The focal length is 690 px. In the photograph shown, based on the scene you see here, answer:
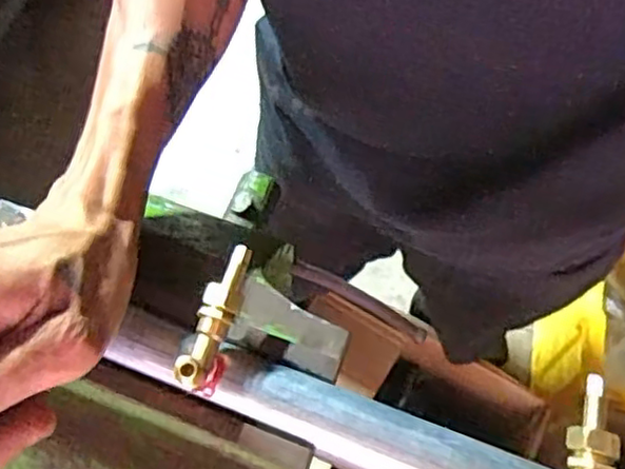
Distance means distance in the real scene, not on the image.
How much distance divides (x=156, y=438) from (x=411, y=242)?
35.6cm

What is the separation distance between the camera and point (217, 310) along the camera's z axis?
297 millimetres

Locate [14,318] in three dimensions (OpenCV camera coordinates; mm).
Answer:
(-102, 28, 231)

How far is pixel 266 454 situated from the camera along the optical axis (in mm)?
298

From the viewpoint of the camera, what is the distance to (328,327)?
33.6cm

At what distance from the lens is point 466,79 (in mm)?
347

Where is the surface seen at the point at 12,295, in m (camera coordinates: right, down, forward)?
(-0.103, 0.020, 0.230)

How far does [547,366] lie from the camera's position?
1.221 metres

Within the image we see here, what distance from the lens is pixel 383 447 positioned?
0.985 feet

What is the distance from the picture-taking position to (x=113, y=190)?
29.5cm

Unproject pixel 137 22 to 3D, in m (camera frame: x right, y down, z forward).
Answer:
(-0.090, -0.109, 0.337)

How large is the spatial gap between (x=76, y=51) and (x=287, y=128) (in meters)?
1.291

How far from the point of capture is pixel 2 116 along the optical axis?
151.4 cm

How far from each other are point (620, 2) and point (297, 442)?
0.713 feet

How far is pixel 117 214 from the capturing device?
29.2 cm
